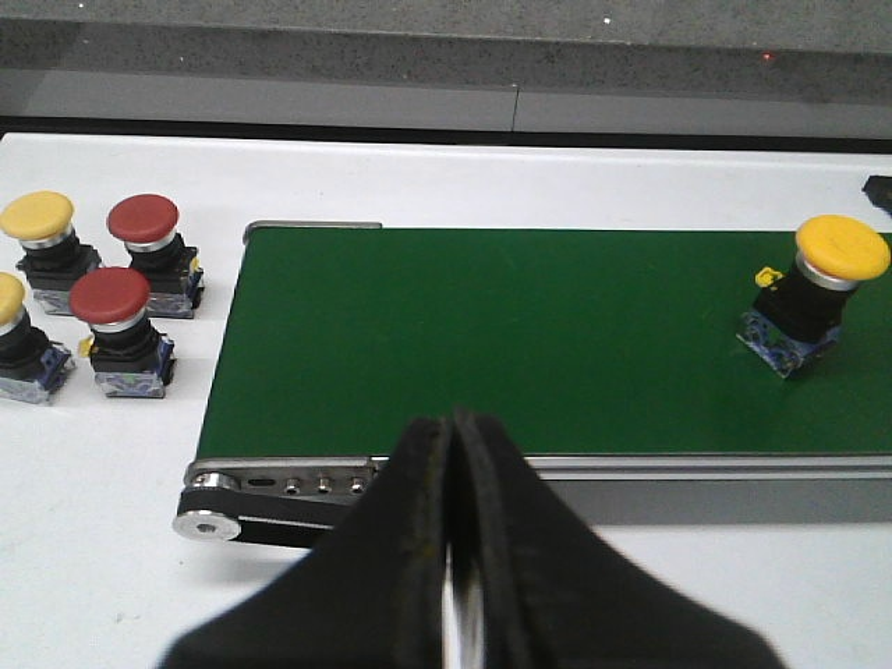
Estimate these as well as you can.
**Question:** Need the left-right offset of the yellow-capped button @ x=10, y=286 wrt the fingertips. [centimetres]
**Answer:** Looks like 21.7 cm to the left.

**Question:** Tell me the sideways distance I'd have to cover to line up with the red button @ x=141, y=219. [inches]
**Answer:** About 6.6 in to the left.

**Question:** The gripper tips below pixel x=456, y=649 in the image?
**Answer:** No.

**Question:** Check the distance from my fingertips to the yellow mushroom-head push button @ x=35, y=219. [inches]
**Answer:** About 14.2 in from the yellow mushroom-head push button @ x=35, y=219.

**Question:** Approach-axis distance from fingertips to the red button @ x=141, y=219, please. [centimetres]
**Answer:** 28.5 cm along the approach axis.

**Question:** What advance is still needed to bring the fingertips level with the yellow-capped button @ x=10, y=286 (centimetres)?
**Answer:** 23.7 cm ahead.

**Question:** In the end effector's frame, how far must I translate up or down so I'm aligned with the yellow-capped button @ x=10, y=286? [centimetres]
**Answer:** The up/down offset of the yellow-capped button @ x=10, y=286 from the tool axis, in gripper coordinates, is 4.2 cm down.

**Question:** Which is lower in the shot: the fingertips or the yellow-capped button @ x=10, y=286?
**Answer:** In the shot, the fingertips appear lower than the yellow-capped button @ x=10, y=286.

